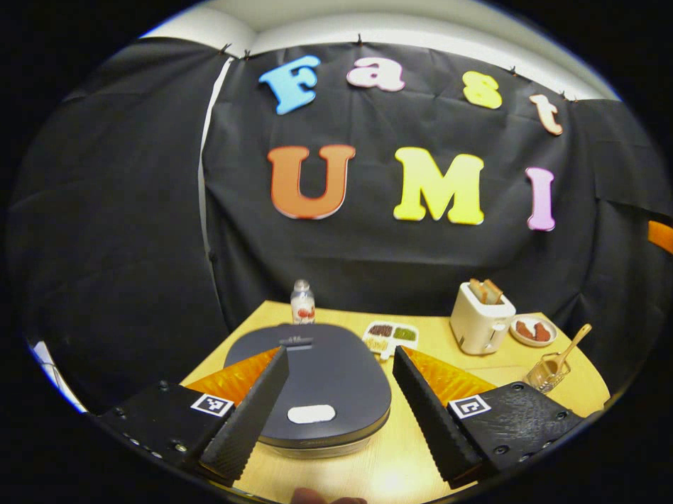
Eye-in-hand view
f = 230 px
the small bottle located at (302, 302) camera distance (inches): 21
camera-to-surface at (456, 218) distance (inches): 28
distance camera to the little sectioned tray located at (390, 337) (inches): 23
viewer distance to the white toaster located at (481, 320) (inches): 17
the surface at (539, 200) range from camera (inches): 23
